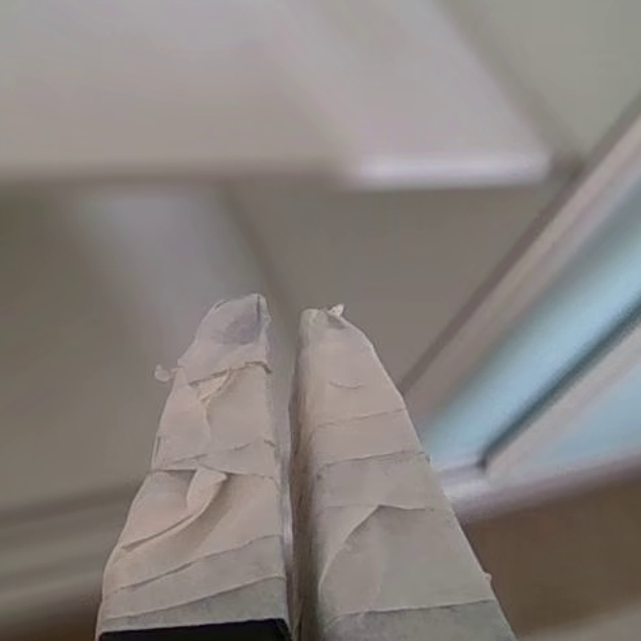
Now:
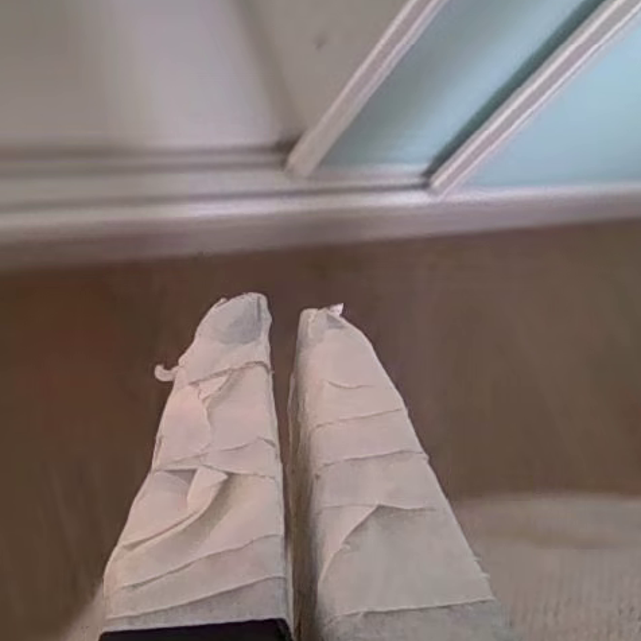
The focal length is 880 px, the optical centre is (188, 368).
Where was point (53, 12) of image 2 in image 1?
[102, 332]
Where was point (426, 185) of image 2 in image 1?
[490, 466]
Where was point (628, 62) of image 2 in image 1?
out of view
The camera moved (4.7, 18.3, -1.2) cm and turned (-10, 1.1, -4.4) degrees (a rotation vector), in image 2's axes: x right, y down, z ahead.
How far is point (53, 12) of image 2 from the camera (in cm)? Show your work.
Same point in image 1: (102, 332)
Lens distortion: small
Without the rotation = (102, 332) rotated by (10, -1.1, 4.4) degrees = (92, 168)
Shift in y = 168 − 12 = 156 px
Pixels from centre = 168 − 368 = -200 px
Depth = (focal length × move down − pixels from centre × move ahead) ÷ shift = (880 × 18.3 − (-200) × (-1.2)) ÷ 156 = (16104 − 240) ÷ 156 = 15864 ÷ 156 = 101.7 cm
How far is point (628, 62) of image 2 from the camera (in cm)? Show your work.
Same point in image 1: out of view, so can't triangulate
Depth ≈ 92.6 cm
